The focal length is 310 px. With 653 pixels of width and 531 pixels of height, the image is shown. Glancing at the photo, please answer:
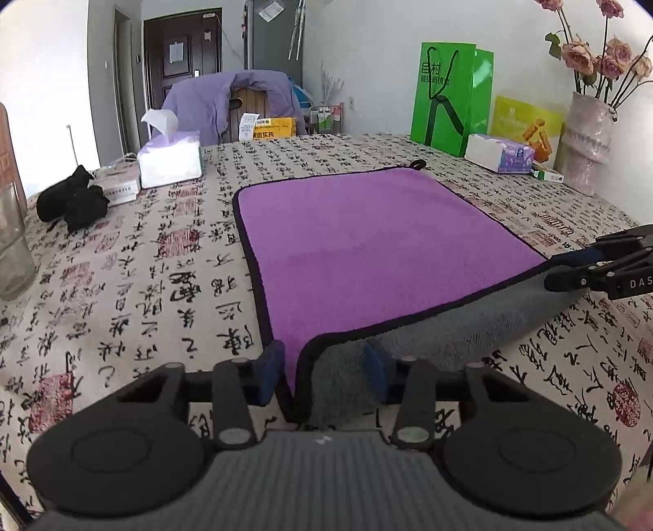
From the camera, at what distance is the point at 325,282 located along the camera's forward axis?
0.228 meters

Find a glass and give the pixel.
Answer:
(12, 245)

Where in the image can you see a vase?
(586, 143)

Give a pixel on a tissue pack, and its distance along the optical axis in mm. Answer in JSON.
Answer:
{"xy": [500, 153], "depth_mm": 493}

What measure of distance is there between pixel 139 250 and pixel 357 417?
256 mm

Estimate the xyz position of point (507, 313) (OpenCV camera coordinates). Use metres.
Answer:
(0.128, 0.029, 0.185)

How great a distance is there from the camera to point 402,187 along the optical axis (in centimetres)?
39.7

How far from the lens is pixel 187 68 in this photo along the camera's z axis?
3.427m

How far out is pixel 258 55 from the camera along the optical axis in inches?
94.60

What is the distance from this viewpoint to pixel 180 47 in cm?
317.3

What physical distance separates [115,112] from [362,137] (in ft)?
10.459

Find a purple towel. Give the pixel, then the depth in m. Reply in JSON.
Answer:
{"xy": [367, 245], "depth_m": 0.273}

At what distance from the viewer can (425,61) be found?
1.911 feet

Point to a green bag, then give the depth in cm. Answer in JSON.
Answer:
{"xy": [449, 98], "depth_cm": 56.9}

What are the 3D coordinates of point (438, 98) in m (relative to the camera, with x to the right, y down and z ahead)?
(0.267, -0.405, 0.593)

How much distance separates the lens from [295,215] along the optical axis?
31.7 cm

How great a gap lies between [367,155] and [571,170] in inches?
20.38

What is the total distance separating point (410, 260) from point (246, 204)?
19.4cm

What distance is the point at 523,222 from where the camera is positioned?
34.6 cm

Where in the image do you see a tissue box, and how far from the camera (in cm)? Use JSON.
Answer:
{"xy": [169, 157], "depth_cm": 39.5}

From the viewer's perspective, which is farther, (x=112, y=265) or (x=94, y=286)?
(x=112, y=265)

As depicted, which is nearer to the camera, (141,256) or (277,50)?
(141,256)

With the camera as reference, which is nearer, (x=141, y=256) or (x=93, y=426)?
(x=93, y=426)
